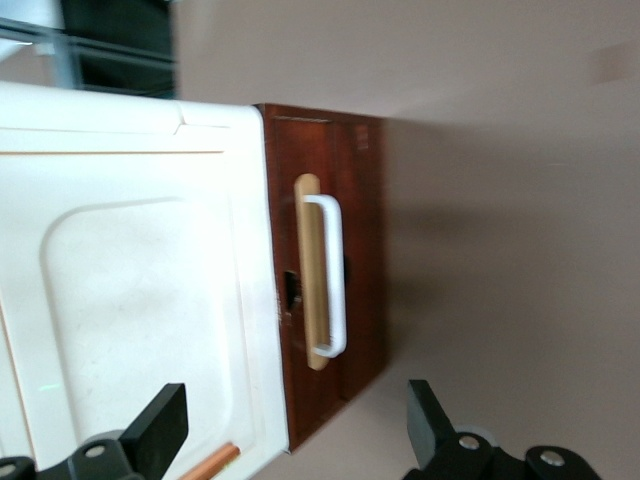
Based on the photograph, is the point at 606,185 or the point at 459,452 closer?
the point at 459,452

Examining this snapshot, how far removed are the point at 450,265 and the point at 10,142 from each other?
42.5 centimetres

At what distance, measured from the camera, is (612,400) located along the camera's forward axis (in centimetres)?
39.6

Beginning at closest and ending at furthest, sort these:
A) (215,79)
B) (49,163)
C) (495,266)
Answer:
(49,163) → (495,266) → (215,79)

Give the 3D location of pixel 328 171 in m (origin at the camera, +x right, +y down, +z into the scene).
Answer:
(0.006, -0.079, 0.414)

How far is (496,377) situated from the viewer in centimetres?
46.6

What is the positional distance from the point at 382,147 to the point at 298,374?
292 mm

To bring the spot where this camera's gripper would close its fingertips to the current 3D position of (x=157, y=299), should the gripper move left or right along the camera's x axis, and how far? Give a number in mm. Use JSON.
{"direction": "left", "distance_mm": 107}

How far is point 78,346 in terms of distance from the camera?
0.239 metres

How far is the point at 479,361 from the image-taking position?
0.475 metres

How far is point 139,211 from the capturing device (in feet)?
0.853

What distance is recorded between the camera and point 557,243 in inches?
15.62

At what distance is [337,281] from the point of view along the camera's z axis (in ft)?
1.314

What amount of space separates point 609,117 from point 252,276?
0.354 metres

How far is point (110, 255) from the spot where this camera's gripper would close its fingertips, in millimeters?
157

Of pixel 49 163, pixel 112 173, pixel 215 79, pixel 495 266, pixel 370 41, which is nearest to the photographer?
pixel 49 163

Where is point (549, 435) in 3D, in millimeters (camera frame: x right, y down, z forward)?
(259, 218, 441)

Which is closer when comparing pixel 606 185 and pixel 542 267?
pixel 606 185

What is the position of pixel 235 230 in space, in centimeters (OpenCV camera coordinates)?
(-7.4, -1.3, 32.7)

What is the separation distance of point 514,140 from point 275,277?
28.3cm

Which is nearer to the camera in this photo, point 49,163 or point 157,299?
point 49,163

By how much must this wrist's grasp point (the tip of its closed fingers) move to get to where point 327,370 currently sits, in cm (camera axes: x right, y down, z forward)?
(1.7, 9.2, 28.3)

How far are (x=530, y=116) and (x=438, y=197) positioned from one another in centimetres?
12.7

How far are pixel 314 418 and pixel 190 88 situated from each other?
59.7 centimetres

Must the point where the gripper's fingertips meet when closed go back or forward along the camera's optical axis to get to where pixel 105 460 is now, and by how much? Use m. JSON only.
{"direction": "back", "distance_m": 0.066}

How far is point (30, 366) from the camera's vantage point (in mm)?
219

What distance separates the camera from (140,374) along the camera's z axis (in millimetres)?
274
